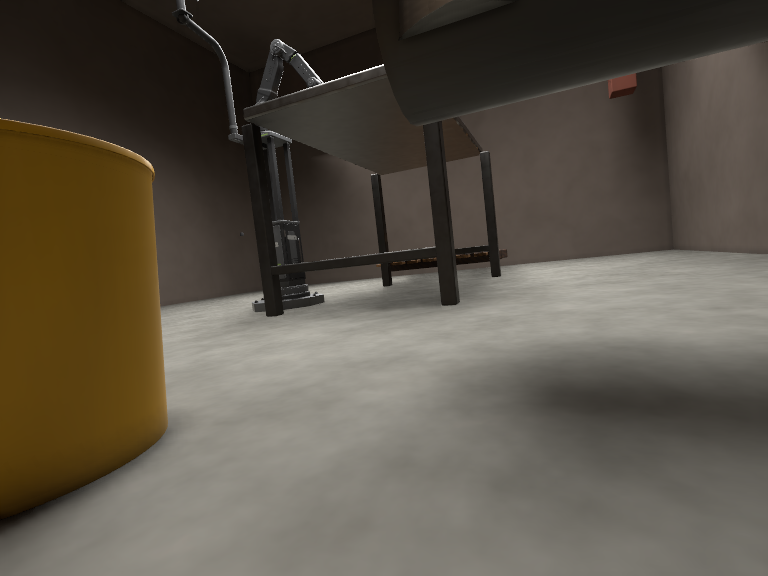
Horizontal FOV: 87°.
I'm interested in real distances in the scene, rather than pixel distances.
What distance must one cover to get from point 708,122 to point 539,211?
158.3cm

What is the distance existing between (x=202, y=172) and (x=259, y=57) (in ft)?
5.599

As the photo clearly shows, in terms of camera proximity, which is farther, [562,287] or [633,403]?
[562,287]

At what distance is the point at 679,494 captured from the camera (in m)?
0.285

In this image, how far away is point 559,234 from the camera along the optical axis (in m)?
4.122

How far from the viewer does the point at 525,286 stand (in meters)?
1.874

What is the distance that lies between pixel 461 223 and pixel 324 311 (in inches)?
120.12

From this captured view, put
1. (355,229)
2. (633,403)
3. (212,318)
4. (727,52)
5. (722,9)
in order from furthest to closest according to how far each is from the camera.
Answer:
(355,229) > (727,52) > (212,318) > (722,9) > (633,403)

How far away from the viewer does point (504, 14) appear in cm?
53.5

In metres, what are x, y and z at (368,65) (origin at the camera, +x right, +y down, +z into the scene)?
(-0.180, -2.582, 4.707)

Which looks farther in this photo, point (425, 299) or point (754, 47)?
point (754, 47)

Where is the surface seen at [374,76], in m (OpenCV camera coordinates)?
(-0.034, -0.759, 1.456)

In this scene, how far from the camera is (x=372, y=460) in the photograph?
38.4 centimetres

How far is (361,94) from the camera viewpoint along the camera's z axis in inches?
61.58

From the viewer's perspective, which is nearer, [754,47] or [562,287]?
[562,287]

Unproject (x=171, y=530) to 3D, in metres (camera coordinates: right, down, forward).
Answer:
(-0.162, 0.185, 0.309)

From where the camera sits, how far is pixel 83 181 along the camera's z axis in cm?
39.7

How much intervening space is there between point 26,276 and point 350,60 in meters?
5.173

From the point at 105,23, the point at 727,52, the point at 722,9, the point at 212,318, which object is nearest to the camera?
the point at 722,9

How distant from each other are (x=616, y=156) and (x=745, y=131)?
65.69 inches

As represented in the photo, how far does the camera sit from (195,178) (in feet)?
14.395

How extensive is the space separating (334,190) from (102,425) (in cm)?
483.1

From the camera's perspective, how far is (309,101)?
5.171ft
